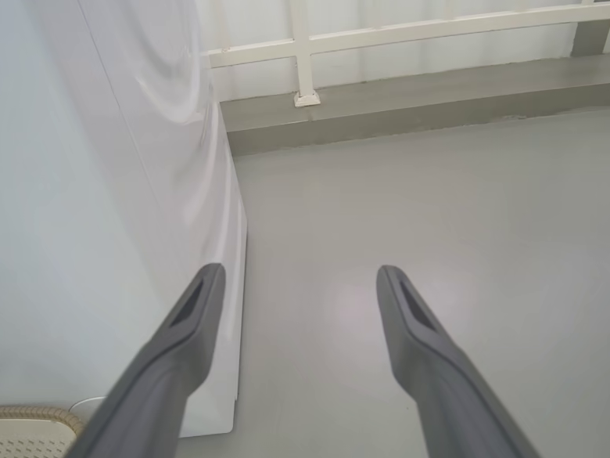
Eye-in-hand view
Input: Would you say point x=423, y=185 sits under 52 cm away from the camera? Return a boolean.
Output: False
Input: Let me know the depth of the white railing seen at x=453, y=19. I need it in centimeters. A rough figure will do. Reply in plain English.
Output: The white railing seen at x=453, y=19 has a depth from the camera of 105 cm.
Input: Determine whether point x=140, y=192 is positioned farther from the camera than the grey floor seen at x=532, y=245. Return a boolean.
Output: False
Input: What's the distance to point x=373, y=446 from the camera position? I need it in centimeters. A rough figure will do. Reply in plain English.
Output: Point x=373, y=446 lies at roughly 44 cm from the camera.
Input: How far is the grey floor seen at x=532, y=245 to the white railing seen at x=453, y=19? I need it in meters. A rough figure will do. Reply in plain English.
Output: The direct distance between the grey floor seen at x=532, y=245 and the white railing seen at x=453, y=19 works out to 0.70 m.
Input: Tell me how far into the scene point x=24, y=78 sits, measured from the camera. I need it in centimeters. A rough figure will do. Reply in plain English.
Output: The distance between the lens and point x=24, y=78 is 19 cm.
